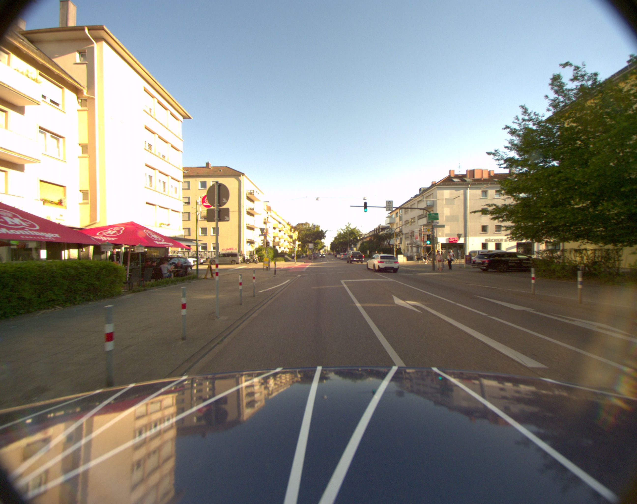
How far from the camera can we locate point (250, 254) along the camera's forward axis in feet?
134

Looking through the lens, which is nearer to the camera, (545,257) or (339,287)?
(339,287)

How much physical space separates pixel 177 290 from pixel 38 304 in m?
4.44

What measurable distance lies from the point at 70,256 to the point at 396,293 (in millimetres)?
17772

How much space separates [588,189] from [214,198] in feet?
40.0

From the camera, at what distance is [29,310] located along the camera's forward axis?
208 inches

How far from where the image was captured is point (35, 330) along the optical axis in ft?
16.1

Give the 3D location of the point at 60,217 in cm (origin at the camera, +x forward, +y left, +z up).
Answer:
(990, 1147, 164)

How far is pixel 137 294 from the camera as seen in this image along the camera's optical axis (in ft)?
28.7

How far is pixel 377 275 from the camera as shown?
50.8 feet

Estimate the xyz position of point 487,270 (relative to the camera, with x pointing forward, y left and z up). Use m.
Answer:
(17.10, -12.85, -1.25)

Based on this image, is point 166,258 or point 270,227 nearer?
point 166,258

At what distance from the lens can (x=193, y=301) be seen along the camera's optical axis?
7925 millimetres

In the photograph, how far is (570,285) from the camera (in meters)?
9.75

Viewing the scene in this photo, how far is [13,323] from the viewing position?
5.04m

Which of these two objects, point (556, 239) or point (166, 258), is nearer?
point (556, 239)

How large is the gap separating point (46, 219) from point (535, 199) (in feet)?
80.3

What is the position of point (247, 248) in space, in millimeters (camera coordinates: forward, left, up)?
(41063, 13216, 1026)

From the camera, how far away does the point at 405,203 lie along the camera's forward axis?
162ft

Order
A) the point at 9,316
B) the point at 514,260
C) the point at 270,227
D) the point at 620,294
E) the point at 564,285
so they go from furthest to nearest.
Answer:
the point at 270,227 > the point at 514,260 > the point at 564,285 > the point at 620,294 > the point at 9,316

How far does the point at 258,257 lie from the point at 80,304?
3342cm

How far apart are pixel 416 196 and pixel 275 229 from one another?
40539 millimetres

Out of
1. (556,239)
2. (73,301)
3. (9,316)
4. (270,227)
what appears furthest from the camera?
(270,227)
